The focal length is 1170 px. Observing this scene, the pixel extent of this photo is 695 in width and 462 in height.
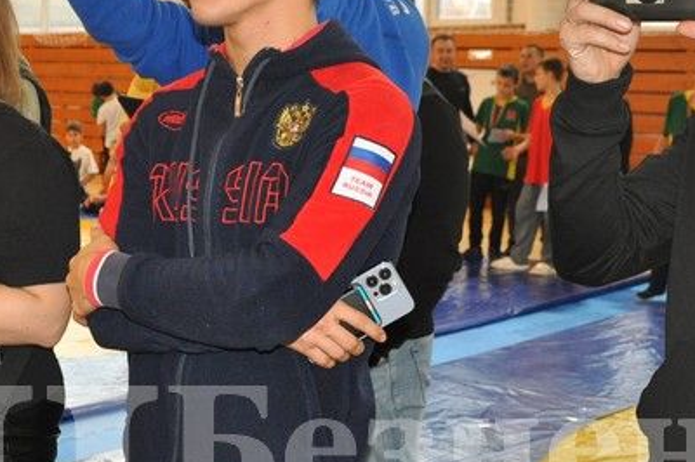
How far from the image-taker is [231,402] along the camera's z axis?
2088mm

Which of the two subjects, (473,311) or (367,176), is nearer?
(367,176)

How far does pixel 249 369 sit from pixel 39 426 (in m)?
0.77

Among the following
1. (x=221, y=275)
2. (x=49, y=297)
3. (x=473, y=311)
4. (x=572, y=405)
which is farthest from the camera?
(x=473, y=311)

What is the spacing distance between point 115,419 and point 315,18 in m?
4.19

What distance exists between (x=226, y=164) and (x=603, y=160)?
681mm

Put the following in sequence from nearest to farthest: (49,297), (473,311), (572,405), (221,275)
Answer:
(221,275), (49,297), (572,405), (473,311)

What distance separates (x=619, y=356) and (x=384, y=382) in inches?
185

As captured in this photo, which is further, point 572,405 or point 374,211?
point 572,405

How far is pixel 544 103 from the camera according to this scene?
1143 centimetres

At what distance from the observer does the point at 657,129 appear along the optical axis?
16.4m

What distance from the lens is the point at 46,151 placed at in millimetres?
2654

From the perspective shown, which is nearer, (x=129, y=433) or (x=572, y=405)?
(x=129, y=433)

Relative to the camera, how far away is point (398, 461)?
10.5 feet

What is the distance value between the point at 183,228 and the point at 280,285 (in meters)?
0.29

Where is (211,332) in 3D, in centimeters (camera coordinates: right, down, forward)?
(-23, 17, 200)

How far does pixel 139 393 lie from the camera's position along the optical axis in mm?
2242

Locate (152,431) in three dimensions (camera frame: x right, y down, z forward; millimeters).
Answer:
(-372, 382, 2206)

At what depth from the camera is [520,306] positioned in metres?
9.34

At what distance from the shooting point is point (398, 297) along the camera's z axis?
2.08 m

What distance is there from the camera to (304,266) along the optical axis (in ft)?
6.64

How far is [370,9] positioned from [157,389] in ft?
3.51

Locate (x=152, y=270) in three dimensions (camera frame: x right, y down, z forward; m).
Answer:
(-0.34, 0.07, 2.03)
